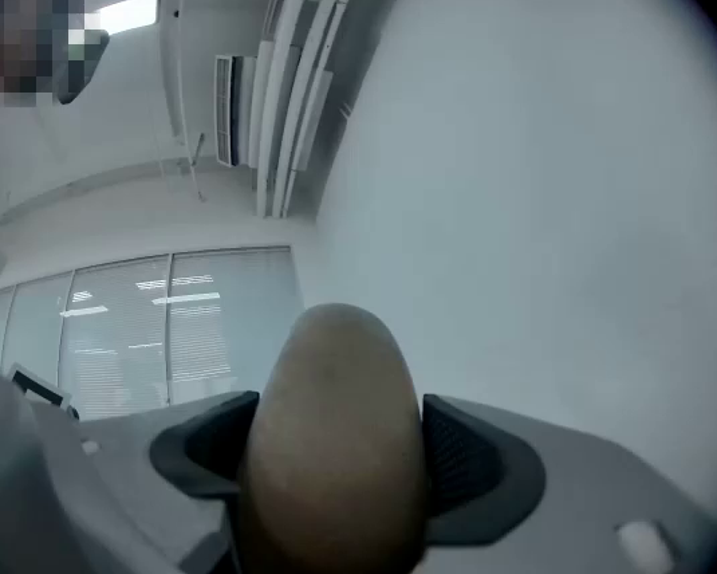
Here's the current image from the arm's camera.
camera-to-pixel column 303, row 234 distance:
6.3 ft
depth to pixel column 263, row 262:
5.4 ft
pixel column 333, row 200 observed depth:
5.1 ft
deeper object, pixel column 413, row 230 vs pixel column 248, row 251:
pixel column 248, row 251
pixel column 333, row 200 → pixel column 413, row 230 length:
3.0 ft
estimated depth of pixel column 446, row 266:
2.4 ft
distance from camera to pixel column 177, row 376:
3.3 ft
